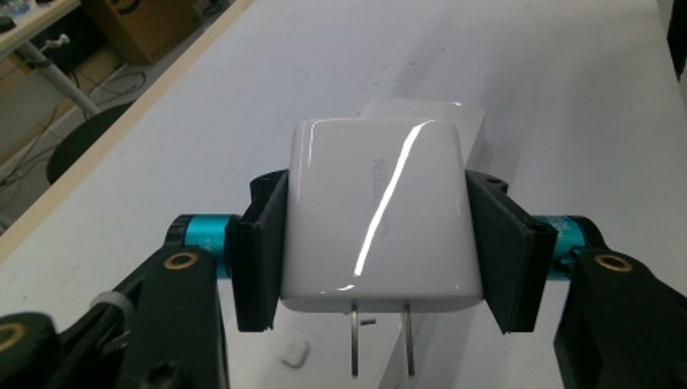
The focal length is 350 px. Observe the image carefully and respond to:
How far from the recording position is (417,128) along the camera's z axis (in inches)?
4.10

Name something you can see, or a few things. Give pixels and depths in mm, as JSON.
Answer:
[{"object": "white charger", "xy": [381, 219], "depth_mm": 92}]

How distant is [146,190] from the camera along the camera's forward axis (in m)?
0.327

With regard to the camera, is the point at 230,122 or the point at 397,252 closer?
the point at 397,252

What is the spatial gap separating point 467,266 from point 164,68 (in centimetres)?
247.8

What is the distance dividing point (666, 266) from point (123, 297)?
9.13 inches

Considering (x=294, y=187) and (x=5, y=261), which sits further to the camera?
(x=5, y=261)

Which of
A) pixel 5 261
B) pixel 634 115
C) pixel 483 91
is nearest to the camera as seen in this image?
pixel 634 115

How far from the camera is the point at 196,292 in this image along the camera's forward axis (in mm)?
62

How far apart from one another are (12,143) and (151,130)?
1521mm

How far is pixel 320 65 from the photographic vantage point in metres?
0.382

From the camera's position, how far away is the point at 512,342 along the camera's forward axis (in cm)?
17.2

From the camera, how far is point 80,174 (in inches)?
15.24

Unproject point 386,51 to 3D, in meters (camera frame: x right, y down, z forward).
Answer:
(0.044, -0.149, 0.365)

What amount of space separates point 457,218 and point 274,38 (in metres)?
0.438

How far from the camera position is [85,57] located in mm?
2136

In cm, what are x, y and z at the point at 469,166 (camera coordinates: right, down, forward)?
(7.7, -1.8, 21.7)

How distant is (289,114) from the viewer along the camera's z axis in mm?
341
